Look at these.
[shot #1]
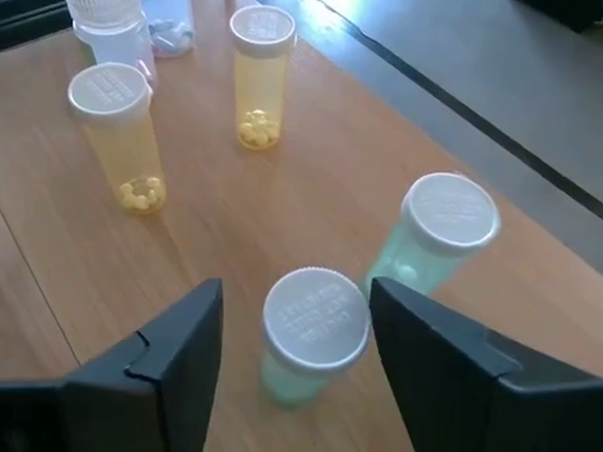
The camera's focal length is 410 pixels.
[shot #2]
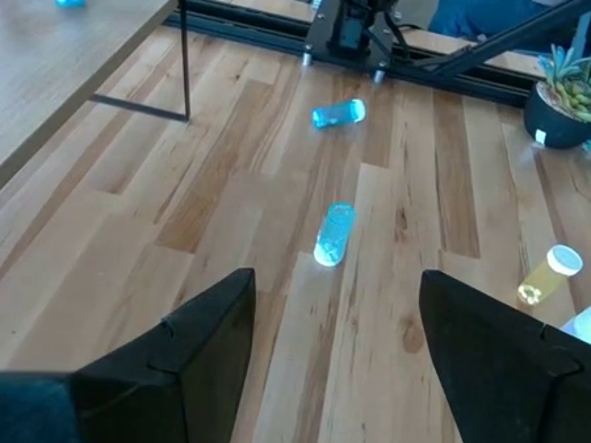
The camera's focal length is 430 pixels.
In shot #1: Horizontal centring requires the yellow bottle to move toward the right.
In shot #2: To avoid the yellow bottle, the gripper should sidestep left.
